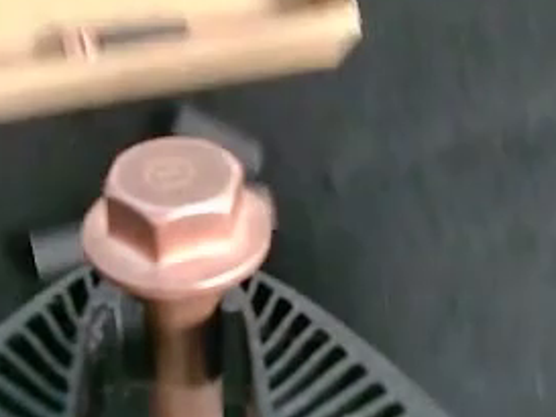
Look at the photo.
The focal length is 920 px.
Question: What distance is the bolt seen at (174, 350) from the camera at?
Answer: 11.9 centimeters

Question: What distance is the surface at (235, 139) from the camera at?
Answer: 36.3 centimeters

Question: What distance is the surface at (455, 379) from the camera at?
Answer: 36.4 centimeters

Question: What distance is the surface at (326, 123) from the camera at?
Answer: 37.7 centimeters

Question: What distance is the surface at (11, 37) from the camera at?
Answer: 35.1 centimeters

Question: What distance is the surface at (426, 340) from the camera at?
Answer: 36.5 centimeters

